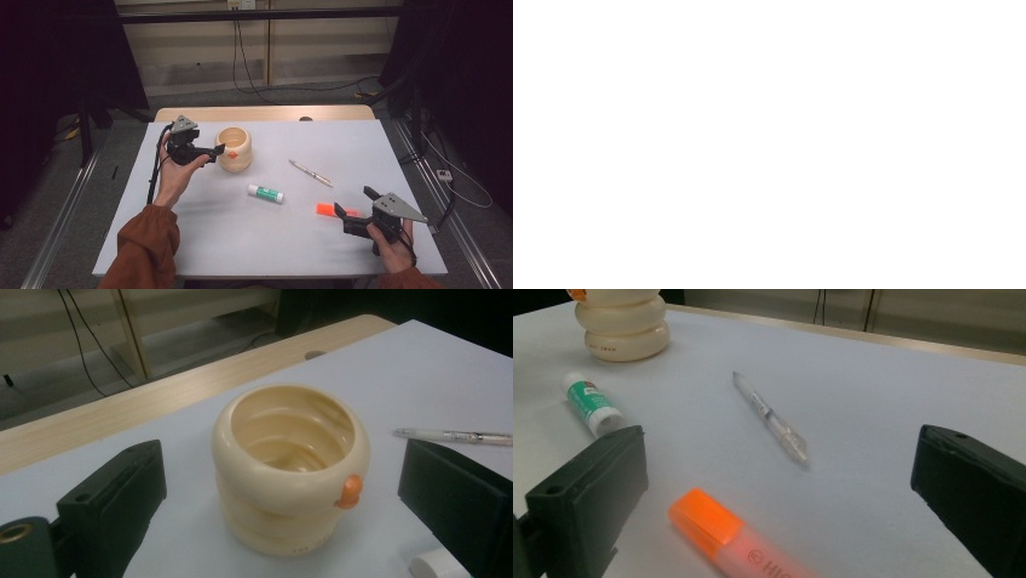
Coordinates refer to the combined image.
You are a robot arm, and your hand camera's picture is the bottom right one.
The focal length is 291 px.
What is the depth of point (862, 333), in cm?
47.7
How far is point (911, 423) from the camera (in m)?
0.242
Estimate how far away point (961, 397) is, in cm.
27.2
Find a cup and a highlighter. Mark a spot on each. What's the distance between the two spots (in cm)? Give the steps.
Cup: at (618, 311), depth: about 31.0 cm
Highlighter: at (738, 538), depth: about 14.3 cm
Offset across the image: about 22.1 cm
Depth offset = 31.0 - 14.3 = 16.7 cm
Straight-line distance = sqrt(offset across the image^2 + depth offset^2) = sqrt(22.1^2 + 16.7^2) = 27.7 cm
